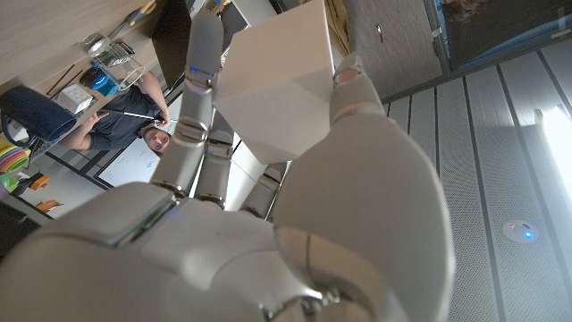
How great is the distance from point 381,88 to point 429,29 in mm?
546

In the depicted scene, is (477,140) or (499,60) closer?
(477,140)

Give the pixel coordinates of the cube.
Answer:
(278, 80)

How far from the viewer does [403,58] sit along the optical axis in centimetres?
178.7

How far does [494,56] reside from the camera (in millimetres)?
1561

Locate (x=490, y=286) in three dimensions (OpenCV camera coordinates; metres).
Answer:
(0.941, 0.505, 0.897)

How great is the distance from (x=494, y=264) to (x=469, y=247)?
0.102 metres

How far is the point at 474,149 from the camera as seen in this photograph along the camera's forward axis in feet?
4.266

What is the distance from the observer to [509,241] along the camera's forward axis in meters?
0.949

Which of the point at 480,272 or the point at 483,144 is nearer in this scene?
the point at 480,272

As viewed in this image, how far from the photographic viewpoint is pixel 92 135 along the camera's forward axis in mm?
1316

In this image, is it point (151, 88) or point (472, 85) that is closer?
point (151, 88)

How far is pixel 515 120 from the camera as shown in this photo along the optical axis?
125.5cm

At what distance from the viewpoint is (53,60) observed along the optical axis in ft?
1.479

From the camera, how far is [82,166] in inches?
57.69

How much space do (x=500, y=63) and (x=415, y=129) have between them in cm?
75.6

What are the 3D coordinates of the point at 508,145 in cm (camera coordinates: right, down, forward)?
(136.8, -11.4, 119.6)

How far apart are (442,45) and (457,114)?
575 millimetres
